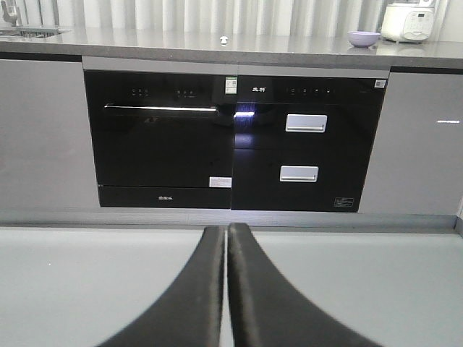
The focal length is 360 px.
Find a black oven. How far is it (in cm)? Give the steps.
Position in the image: (160, 137)
Endpoints: (92, 138), (372, 146)
Size in the image = sqrt((372 - 92)^2 + (146 - 138)^2) = 280 px
True size: about 116.2 cm
Depth = focal length * true size / size in the image = 360 * 116.2 / 280 = 149.4 cm
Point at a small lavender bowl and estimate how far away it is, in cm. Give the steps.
Position in the image: (362, 37)
Endpoints: (348, 39), (378, 39)
Size in the image = 378 - 348 = 30 px
True size: about 11.9 cm
Depth = focal length * true size / size in the image = 360 * 11.9 / 30 = 142.8 cm
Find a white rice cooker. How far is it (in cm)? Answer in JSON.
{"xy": [408, 23], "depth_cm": 171.4}
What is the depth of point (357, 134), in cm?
151.5
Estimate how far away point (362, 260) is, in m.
1.531
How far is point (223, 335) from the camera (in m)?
1.166
